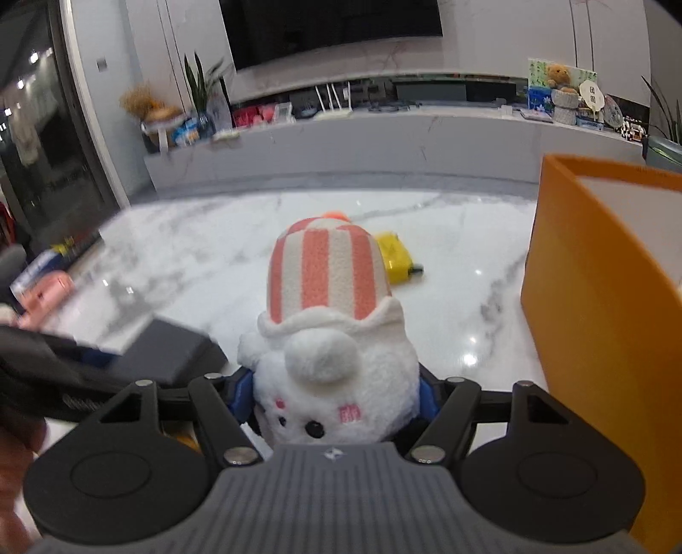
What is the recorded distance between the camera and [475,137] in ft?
4.044

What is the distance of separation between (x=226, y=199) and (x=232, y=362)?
35.5 centimetres

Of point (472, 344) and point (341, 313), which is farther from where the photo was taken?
point (472, 344)

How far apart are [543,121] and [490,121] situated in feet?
0.887

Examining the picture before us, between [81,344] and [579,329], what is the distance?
31.6 centimetres

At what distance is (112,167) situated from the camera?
2002mm

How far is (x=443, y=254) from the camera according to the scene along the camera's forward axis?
28.4cm

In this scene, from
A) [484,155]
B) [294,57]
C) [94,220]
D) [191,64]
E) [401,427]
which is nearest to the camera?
[401,427]

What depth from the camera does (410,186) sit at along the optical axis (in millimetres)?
1358

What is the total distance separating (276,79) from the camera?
1.614 metres

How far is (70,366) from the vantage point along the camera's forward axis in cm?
12.0

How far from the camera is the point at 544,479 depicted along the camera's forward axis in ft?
0.141

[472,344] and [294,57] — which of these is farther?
[294,57]

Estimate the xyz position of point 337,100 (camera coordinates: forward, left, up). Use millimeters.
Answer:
(1532, -12, 1011)

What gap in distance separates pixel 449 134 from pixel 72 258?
57.11 inches

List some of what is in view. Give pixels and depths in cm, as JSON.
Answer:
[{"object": "white plush toy", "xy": [332, 341], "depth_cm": 9.7}, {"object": "orange bag", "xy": [596, 298], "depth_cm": 10.4}]

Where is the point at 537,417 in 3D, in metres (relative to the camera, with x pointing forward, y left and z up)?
(0.070, -0.056, -0.036)

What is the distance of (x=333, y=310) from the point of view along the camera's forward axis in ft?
0.349
